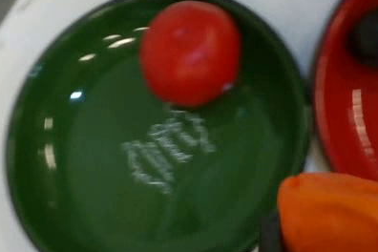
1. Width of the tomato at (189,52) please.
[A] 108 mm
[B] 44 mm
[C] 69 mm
[C] 69 mm
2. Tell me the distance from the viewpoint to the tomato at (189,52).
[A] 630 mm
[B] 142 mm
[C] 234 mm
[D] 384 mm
[D] 384 mm
